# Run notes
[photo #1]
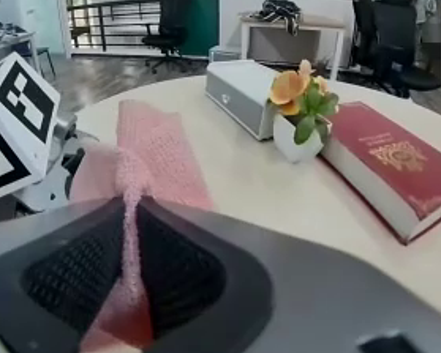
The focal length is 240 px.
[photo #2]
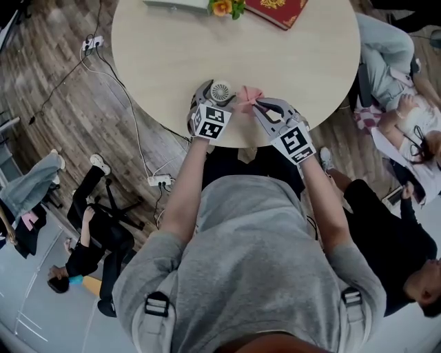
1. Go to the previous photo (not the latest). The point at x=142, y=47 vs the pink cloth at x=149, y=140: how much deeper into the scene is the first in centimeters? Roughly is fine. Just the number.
328
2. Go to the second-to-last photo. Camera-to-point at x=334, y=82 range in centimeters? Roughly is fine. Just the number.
75
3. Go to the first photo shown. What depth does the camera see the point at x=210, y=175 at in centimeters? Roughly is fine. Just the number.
39
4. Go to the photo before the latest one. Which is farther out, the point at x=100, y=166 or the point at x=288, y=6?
point at x=288, y=6
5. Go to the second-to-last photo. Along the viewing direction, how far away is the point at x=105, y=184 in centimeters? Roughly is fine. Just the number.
12
